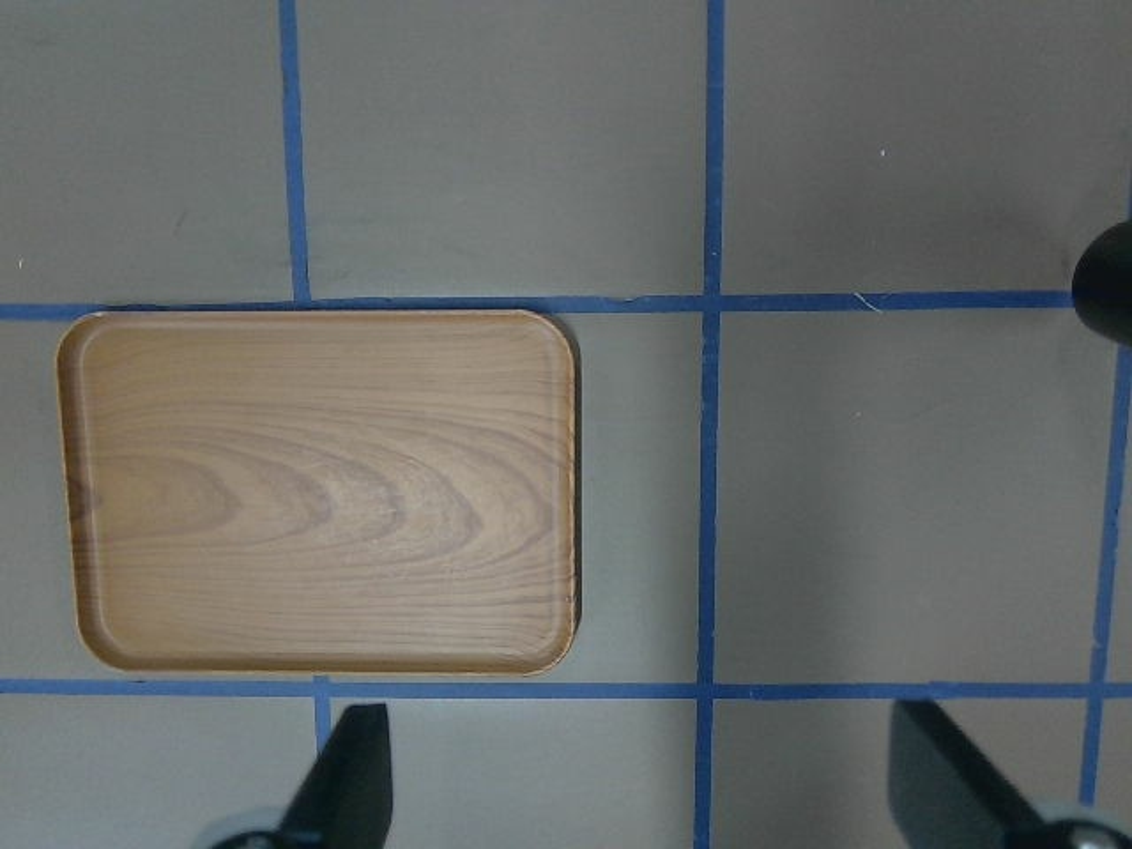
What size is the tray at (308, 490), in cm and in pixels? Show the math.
Physical size ≈ 31.2 cm
Edges: (68, 492), (573, 492)
Apparent size = 573 − 68 = 505 px
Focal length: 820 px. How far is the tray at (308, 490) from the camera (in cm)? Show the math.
Distance = focal length × physical size ÷ apparent size = 820 × 31.2 ÷ 505 = 50.7 cm
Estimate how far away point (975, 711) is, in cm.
51.3
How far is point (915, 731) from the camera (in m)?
0.136
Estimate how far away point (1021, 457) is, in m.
0.492
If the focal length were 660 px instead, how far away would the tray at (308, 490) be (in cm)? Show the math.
Distance = focal length × physical size ÷ apparent size = 660 × 31.2 ÷ 505 = 40.8 cm
